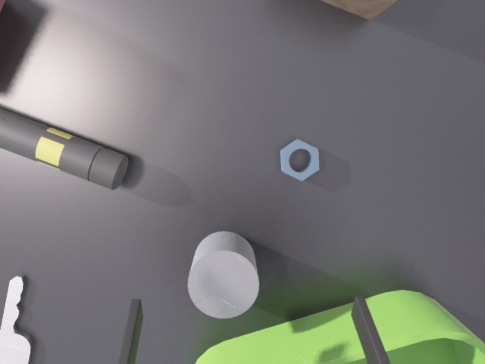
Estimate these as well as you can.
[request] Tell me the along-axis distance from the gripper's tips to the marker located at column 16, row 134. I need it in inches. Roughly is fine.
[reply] about 3 inches
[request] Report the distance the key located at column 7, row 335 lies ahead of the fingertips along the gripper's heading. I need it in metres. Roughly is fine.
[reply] about 0.04 metres
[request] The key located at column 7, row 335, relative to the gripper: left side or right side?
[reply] left
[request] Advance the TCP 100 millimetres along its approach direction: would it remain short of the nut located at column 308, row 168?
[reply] no
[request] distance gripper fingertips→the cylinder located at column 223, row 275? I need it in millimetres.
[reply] about 37 millimetres
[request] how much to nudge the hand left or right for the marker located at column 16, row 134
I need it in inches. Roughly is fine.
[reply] left: 4 inches
